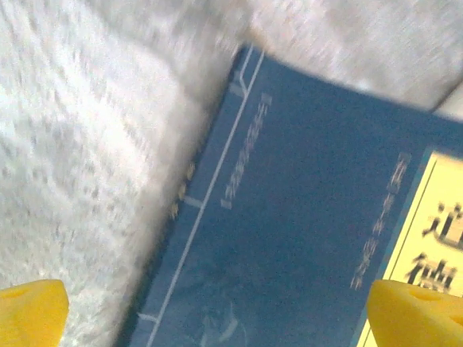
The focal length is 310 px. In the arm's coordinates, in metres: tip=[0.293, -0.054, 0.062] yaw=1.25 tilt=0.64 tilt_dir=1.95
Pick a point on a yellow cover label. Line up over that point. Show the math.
Yellow cover label: at (435, 228)
Where the gripper would land: (171, 263)
Offset right in the picture ≈ 0.088 m
Offset up in the picture ≈ 0.015 m
Picture right, in the arm's axes = (cos(yaw), sin(yaw)) = (cos(1.25), sin(1.25)) = (0.315, 0.949)
Picture up, in the arm's axes = (-sin(yaw), cos(yaw)) = (-0.949, 0.315)
Move = offset right · picture right + offset up · picture up = 0.088 · (0.315, 0.949) + 0.015 · (-0.949, 0.315) = (0.013, 0.088) m
New position = tip + move = (0.293, -0.054) + (0.013, 0.088) = (0.306, 0.034) m
Distance to move = √(0.013² + 0.088²) = 0.089 m
Lined up before moving (within 0.02 m)? 0.089 ≥ 0.02, so no
